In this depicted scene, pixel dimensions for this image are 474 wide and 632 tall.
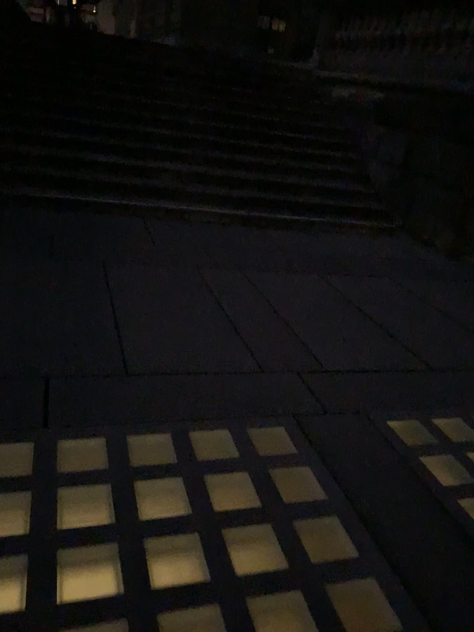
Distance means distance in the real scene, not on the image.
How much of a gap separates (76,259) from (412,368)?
250 centimetres

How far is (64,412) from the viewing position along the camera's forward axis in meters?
2.25

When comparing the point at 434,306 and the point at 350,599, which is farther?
the point at 434,306

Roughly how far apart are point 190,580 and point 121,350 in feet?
4.65

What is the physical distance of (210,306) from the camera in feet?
11.6

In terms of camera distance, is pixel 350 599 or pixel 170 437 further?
pixel 170 437

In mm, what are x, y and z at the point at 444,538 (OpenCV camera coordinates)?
(775, 852, 1941)

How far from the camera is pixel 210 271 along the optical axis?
13.7ft

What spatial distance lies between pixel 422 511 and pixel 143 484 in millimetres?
1094

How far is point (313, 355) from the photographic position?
10.3 feet

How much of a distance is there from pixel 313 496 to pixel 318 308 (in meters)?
1.96

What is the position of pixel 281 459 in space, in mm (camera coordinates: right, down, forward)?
(191, 633, 2201)

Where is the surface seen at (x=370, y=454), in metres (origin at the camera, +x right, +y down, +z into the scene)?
(0.60, 0.65, 2.32)

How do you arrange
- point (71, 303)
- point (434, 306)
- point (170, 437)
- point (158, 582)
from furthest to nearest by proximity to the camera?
point (434, 306) → point (71, 303) → point (170, 437) → point (158, 582)

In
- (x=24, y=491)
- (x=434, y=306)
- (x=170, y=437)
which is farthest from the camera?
(x=434, y=306)

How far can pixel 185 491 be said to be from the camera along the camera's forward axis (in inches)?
76.8

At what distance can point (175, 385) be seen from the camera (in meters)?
2.58

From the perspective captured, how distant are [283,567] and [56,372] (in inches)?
55.2

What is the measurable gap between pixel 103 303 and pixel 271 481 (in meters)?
1.71

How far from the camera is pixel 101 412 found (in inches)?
90.2

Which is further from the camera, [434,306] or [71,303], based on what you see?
[434,306]

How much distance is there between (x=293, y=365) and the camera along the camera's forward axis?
2.98 meters

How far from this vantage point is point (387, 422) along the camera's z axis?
2.59 metres
